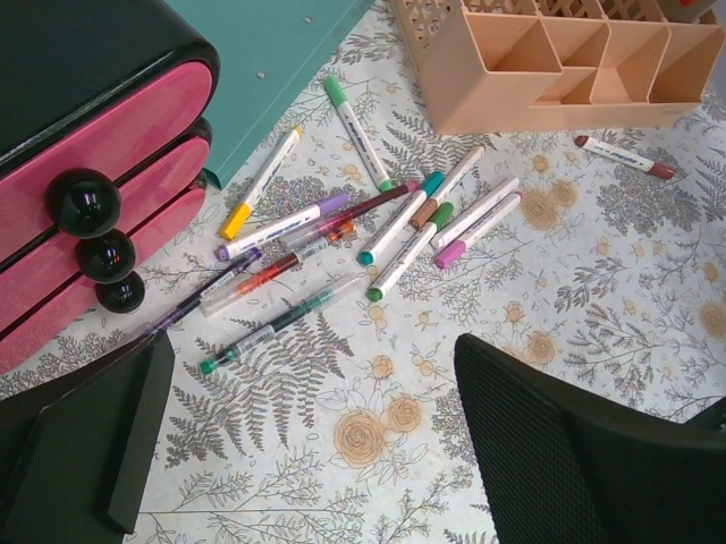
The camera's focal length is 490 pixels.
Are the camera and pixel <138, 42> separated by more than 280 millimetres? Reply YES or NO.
NO
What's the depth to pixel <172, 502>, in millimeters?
305
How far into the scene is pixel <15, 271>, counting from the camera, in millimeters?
209
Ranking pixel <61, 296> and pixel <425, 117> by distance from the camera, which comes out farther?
pixel <425, 117>
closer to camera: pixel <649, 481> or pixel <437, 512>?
pixel <649, 481>
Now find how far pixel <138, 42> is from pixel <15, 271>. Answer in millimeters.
118
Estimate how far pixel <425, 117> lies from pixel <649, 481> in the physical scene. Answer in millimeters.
465
